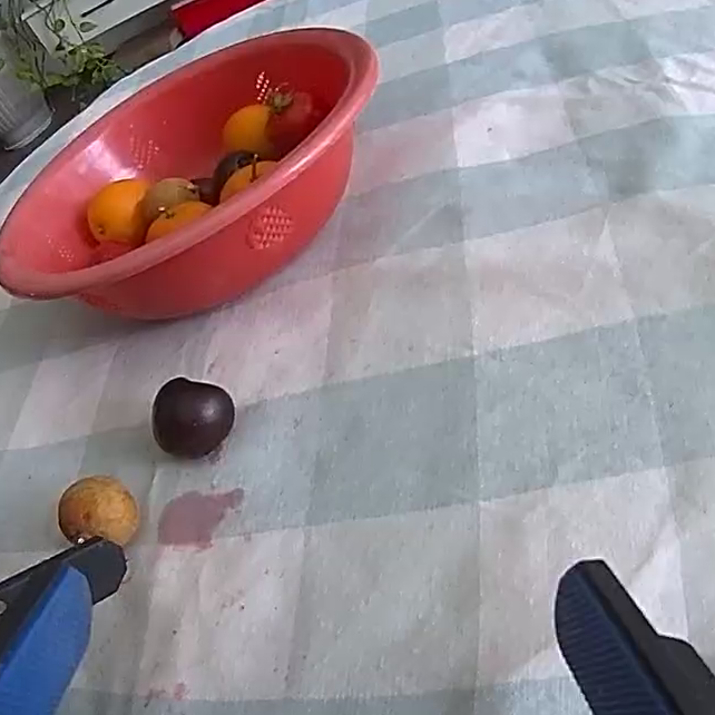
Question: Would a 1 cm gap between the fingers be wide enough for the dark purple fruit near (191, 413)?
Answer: no

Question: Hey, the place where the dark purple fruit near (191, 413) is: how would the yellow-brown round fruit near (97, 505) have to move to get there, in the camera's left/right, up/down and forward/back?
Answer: right 3.0 cm, then up 3.0 cm, then forward 1.3 cm

